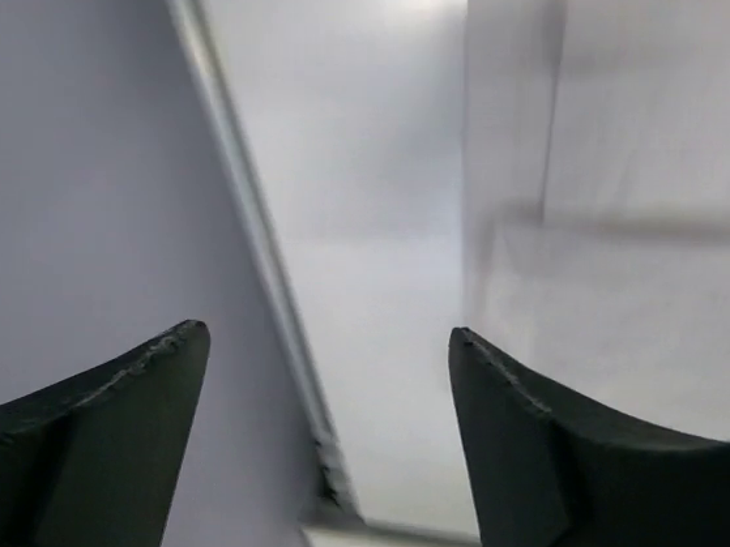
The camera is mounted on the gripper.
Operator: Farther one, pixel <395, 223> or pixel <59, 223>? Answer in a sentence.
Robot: Comparing pixel <395, 223> with pixel <59, 223>, the object at greater depth is pixel <395, 223>.
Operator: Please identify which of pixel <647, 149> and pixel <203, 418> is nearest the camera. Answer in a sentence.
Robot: Between pixel <647, 149> and pixel <203, 418>, the lens is nearest to pixel <647, 149>.
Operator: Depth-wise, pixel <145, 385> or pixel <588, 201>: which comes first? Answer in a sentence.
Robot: Between pixel <145, 385> and pixel <588, 201>, the lens is nearest to pixel <145, 385>.
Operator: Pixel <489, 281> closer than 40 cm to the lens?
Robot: Yes.
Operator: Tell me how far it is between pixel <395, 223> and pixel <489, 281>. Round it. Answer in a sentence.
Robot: The real-world distance between pixel <395, 223> and pixel <489, 281> is approximately 6 cm.
